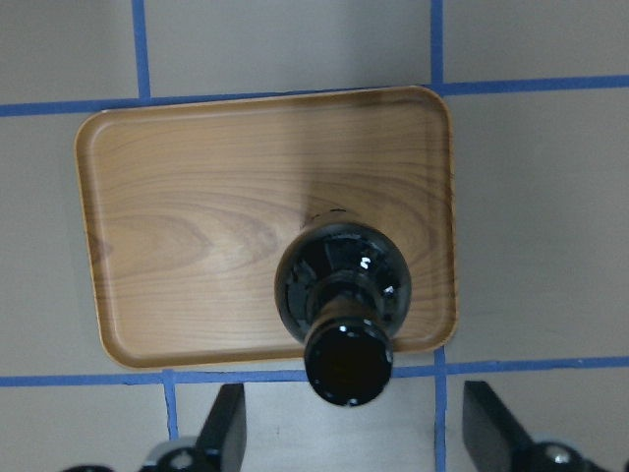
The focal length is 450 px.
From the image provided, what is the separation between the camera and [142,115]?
37.9 cm

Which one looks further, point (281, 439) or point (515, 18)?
point (281, 439)

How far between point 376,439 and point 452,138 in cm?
27.5

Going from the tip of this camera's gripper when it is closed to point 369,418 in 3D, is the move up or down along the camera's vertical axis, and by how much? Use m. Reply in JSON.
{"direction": "down", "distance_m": 0.108}

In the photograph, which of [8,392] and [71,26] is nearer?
[71,26]

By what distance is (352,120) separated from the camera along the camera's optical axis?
0.377 m

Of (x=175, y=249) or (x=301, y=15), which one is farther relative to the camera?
(x=175, y=249)

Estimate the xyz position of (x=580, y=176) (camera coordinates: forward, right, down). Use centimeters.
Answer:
(38.2, 22.0, -4.9)

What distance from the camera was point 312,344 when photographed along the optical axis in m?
0.142

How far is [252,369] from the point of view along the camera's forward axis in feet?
1.339

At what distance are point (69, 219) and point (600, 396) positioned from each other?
49.6 cm

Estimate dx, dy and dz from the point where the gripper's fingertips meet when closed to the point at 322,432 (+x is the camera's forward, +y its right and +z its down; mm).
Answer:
(254, -8, 121)

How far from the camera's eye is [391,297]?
227 millimetres

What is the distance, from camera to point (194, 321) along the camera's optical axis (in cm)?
40.2

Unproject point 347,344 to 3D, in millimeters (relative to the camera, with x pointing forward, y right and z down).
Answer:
(139, 9, 34)

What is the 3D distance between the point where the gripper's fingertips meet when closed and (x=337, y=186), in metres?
0.245

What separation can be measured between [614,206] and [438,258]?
0.155 m

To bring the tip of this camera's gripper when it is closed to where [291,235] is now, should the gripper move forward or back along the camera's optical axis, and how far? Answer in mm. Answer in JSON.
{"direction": "forward", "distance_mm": 229}

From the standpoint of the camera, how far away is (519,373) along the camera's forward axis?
40.5 cm

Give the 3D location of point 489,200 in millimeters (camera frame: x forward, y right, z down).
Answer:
(386, 145, -30)

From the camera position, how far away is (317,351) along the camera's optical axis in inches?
5.52

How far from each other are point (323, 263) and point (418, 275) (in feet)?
0.634

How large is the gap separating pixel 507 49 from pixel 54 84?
14.82 inches

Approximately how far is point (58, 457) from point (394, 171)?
1.332 ft

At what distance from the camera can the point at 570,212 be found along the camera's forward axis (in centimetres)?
38.6
